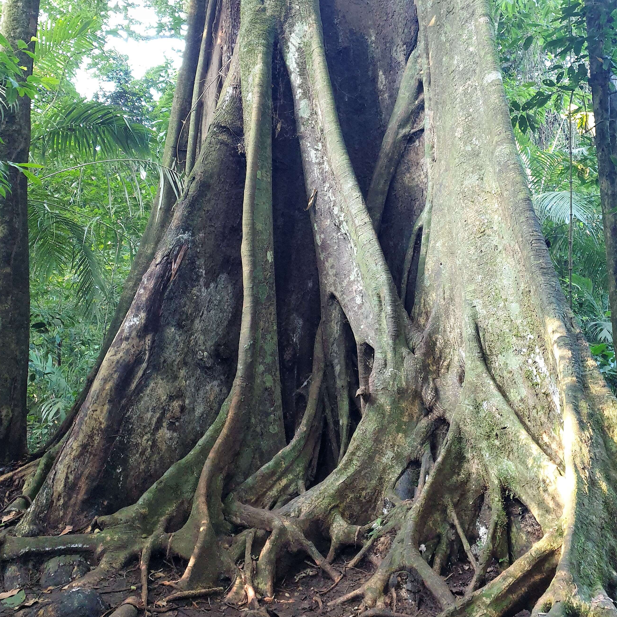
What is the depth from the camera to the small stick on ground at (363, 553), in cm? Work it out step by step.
Opposite edges: (378, 534), (346, 570)
Real span across the line of sight ≈ 21.5 cm
Span in pixels = √((378 − 346)² + (570 − 534)²) = 48 px
Focal length ≈ 630 px
Distance = focal length × real span / span in pixels = 630 × 21.5 / 48 = 282.2 cm
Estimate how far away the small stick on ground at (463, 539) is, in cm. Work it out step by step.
Opposite edges: (448, 504), (475, 567)
Real span across the line of sight ≈ 29.2 cm
Span in pixels = √((475 − 448)² + (567 − 504)²) = 69 px
Distance = focal length × real span / span in pixels = 630 × 29.2 / 69 = 266.6 cm
